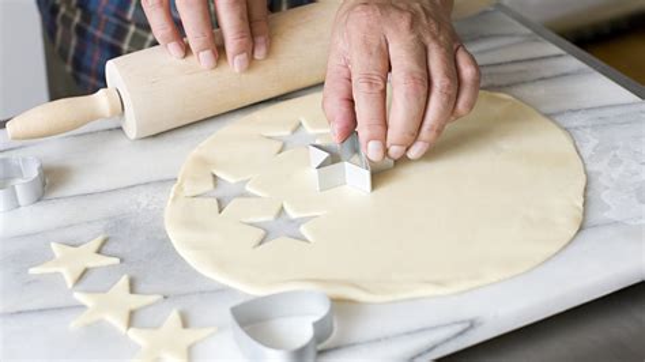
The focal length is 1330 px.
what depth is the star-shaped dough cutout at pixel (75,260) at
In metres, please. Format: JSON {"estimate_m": 1.020}
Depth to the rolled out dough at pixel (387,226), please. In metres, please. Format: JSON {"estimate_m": 1.028}
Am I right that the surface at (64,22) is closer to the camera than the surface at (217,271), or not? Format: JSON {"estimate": false}
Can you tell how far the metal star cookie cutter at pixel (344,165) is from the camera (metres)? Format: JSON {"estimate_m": 1.077}
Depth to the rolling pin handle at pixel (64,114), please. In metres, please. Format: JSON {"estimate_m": 1.128}
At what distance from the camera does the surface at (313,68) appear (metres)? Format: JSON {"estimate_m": 1.207}
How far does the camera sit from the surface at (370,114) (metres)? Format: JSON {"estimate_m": 1.055}
